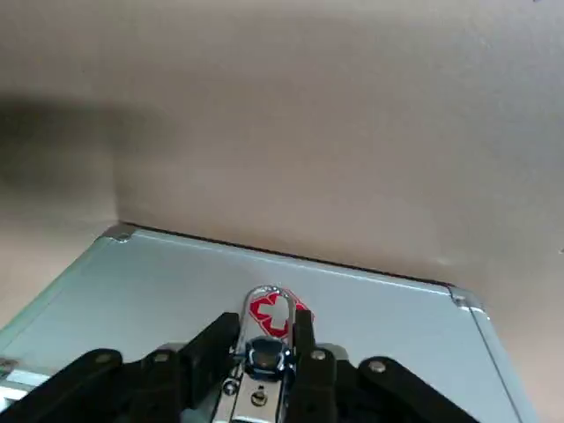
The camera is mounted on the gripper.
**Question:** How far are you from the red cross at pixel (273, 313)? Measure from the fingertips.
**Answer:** 0.017m

